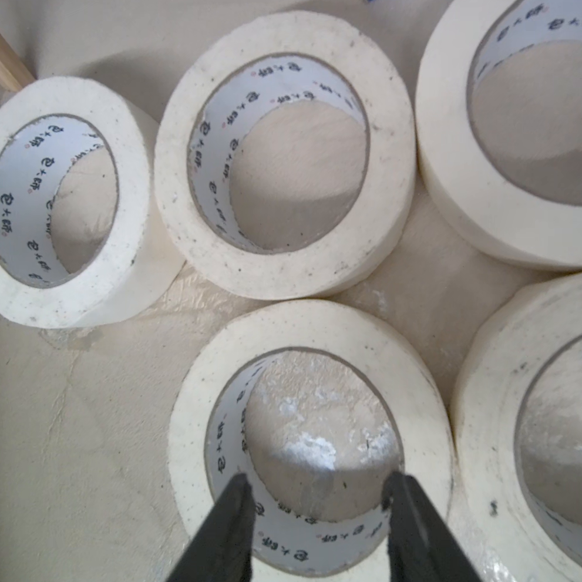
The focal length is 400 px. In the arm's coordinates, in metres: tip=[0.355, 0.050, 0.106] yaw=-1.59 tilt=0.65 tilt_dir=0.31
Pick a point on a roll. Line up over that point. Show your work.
Roll: pixel (64, 119)
Going straight down, the gripper lands at: (370, 422)
Error right in the picture ≈ -0.148 m
Error up in the picture ≈ 0.136 m
Picture right, in the arm's axes = (cos(yaw), sin(yaw)) = (cos(-1.59), sin(-1.59)) = (-0.019, -1.000)
Picture up, in the arm's axes = (-sin(yaw), cos(yaw)) = (1.000, -0.019)
Move = error right · picture right + error up · picture up = -0.148 · (-0.019, -1.000) + 0.136 · (1.000, -0.019) = (0.139, 0.145) m
Target = tip + move = (0.355, 0.050) + (0.139, 0.145) = (0.494, 0.195) m
Length of the move = √(0.139² + 0.145²) = 0.201 m
Lined up already (within 0.02 m)? 0.201 ≥ 0.02, so no
